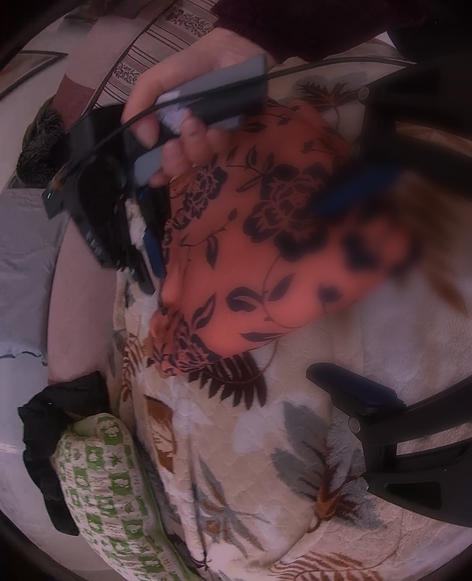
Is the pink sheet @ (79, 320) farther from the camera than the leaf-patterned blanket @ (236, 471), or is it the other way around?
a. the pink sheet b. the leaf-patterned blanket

a.

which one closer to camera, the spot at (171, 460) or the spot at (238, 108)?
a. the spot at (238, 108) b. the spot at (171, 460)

a.

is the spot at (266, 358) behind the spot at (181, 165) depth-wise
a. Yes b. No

a.

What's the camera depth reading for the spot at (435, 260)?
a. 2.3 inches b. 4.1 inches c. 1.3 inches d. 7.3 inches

b.

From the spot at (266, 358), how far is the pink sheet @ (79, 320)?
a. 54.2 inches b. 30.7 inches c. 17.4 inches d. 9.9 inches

c.

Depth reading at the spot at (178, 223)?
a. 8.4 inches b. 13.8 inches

a.

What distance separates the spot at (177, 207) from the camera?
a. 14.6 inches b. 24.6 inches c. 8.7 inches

c.

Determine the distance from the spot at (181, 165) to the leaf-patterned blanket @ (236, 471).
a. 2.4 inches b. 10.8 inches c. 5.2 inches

b.

